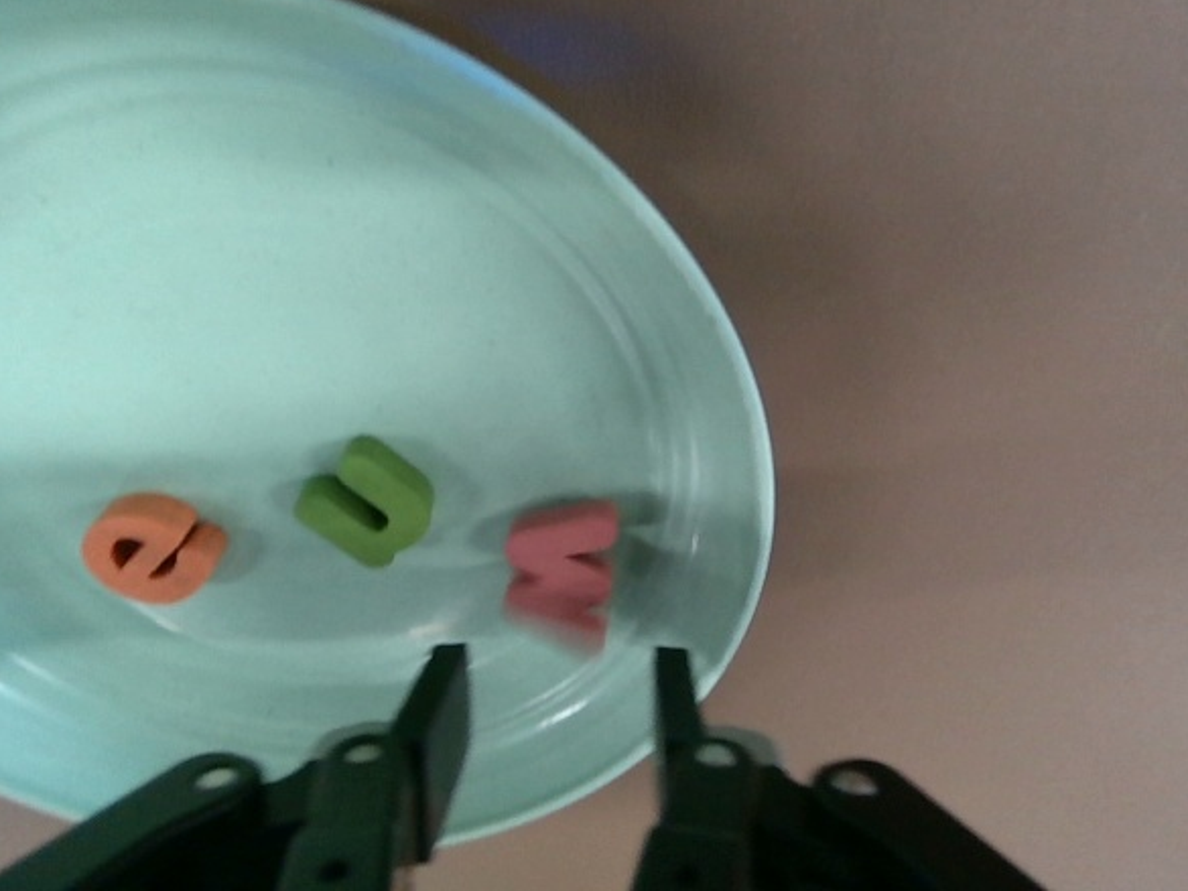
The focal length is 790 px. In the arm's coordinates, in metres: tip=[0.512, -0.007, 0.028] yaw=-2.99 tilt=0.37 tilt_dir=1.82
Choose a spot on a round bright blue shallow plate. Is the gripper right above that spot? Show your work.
Round bright blue shallow plate: at (271, 230)
Where the gripper would land: (564, 623)
Gap right in the picture ≈ -0.050 m
Gap up in the picture ≈ 0.093 m
Picture right, in the arm's axes = (cos(yaw), sin(yaw)) = (cos(-2.99), sin(-2.99)) = (-0.989, -0.151)
Picture up, in the arm's axes = (-sin(yaw), cos(yaw)) = (0.151, -0.989)
Move = gap right × picture right + gap up × picture up = -0.050 × (-0.989, -0.151) + 0.093 × (0.151, -0.989) = (0.063, -0.084) m
Goal = tip + move = (0.512, -0.007) + (0.063, -0.084) = (0.575, -0.091) m
Distance to move = √(0.063² + (-0.084)²) = 0.105 m
Lined up (within 0.02 m)? 0.105 ≥ 0.02, so no
